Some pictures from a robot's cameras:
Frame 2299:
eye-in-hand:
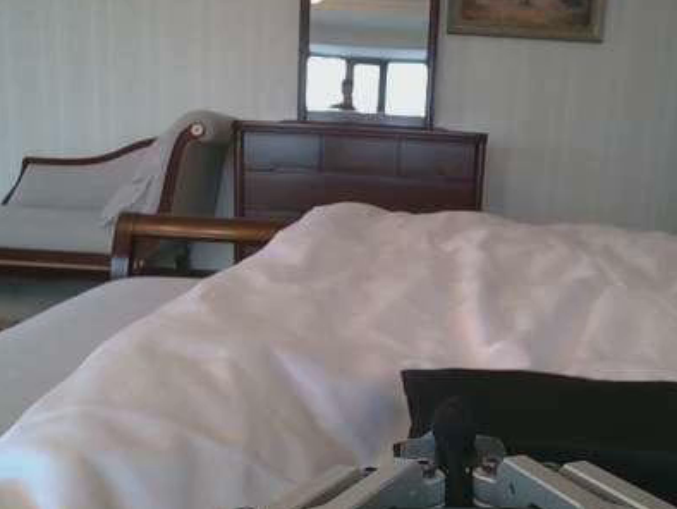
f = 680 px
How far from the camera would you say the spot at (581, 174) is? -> approx. 357.9 centimeters
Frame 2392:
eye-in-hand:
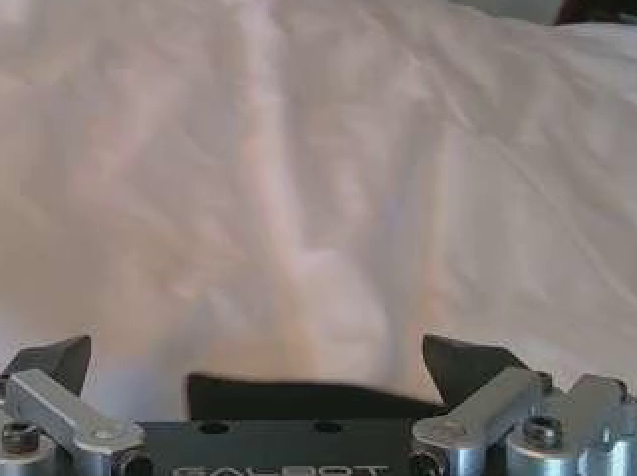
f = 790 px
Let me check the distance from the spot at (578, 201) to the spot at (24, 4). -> approx. 43.9 centimeters
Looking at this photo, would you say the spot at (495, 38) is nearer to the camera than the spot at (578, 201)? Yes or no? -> no
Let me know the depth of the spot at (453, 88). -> approx. 79.8 centimeters
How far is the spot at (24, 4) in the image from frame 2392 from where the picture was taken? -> approx. 56.7 centimeters
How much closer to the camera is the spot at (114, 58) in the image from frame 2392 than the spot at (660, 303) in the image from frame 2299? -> 11.6 centimeters
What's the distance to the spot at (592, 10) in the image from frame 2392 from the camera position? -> approx. 362.4 centimeters
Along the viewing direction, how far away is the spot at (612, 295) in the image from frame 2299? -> approx. 71.5 centimeters
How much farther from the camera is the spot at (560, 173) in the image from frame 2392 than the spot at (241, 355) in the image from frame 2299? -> 25.3 centimeters
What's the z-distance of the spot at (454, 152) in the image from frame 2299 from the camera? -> approx. 312.9 centimeters
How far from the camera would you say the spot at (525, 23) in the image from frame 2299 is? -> approx. 349.0 centimeters
